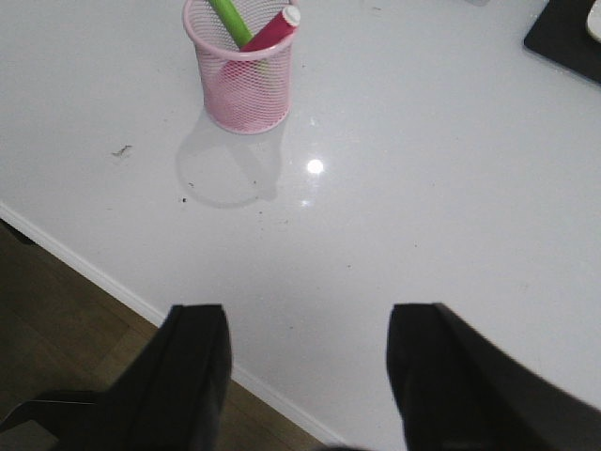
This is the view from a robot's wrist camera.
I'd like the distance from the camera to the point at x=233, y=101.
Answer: 38.6 cm.
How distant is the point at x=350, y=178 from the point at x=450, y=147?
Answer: 10.2 cm.
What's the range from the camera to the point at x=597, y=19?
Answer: 49.5 cm.
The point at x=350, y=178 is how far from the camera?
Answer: 41.1 cm.
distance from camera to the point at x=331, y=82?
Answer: 46.0 cm.
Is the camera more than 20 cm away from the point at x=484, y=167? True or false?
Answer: True.
